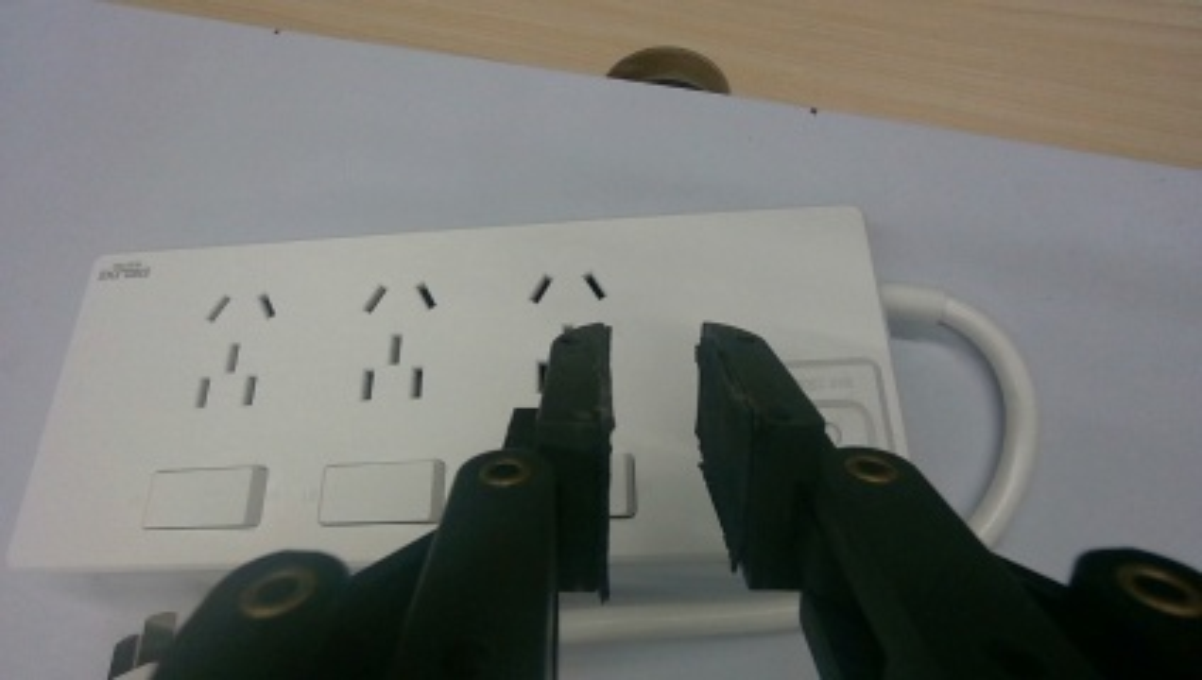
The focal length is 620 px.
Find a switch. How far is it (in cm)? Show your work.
Position in the image: (202, 497)
Edges: (204, 468), (204, 528)
Span in pixels = 528 - 468 = 60 px
Real span ≈ 1.4 cm
Distance from the camera = focal length · real span / span in pixels = 620 · 1.4 / 60 = 14.5 cm
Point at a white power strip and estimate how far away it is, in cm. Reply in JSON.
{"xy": [293, 375], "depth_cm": 15.6}
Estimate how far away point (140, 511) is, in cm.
14.7
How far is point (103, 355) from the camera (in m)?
0.164
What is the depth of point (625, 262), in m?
0.158
